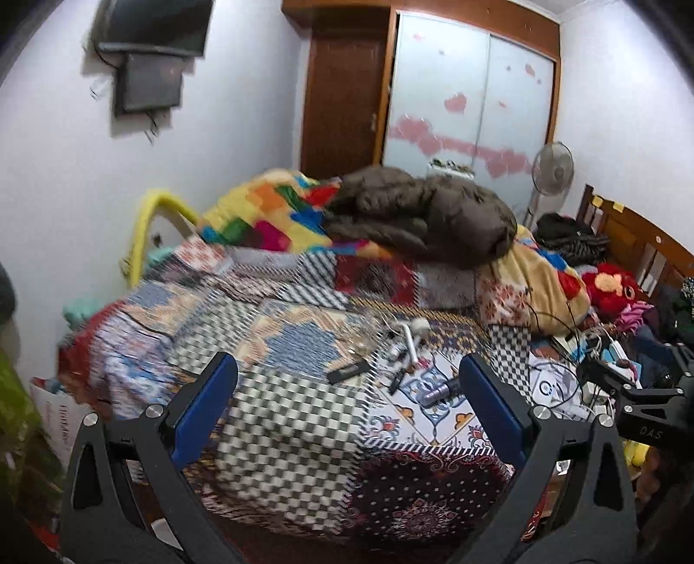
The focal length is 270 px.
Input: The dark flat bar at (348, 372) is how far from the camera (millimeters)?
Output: about 410 mm
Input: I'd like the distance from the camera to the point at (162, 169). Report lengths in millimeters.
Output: about 1068 mm
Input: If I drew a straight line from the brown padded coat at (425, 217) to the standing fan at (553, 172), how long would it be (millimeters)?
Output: about 1579 mm
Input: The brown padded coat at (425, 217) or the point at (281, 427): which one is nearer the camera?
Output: the point at (281, 427)
